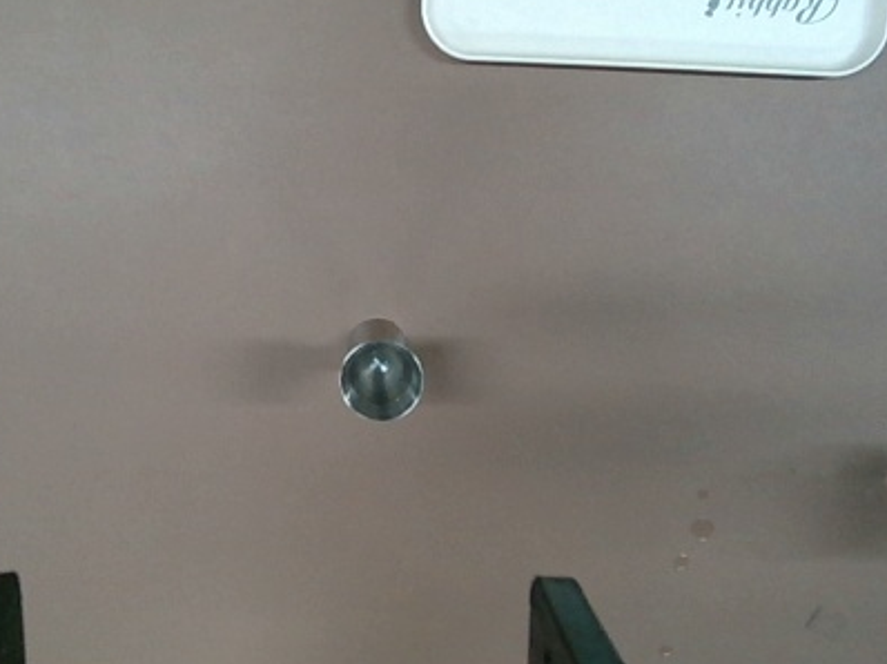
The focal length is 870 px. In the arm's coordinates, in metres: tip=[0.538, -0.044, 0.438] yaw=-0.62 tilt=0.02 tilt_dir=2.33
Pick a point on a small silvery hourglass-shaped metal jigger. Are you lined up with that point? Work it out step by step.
Small silvery hourglass-shaped metal jigger: at (382, 373)
Spot straight below the gripper: (331, 337)
Gap right in the picture ≈ 0.032 m
Gap up in the picture ≈ -0.007 m
Picture right, in the arm's axes = (cos(yaw), sin(yaw)) = (cos(-0.62), sin(-0.62)) = (0.814, -0.581)
Picture up, in the arm's axes = (-sin(yaw), cos(yaw)) = (0.581, 0.814)
Move = gap right × picture right + gap up × picture up = 0.032 × (0.814, -0.581) + (-0.007) × (0.581, 0.814) = (0.022, -0.024) m
Goal = tip + move = (0.538, -0.044) + (0.022, -0.024) = (0.560, -0.068) m
Length of the move = √(0.022² + (-0.024)²) = 0.033 m
Lined up (within 0.02 m)? 0.033 ≥ 0.02, so no
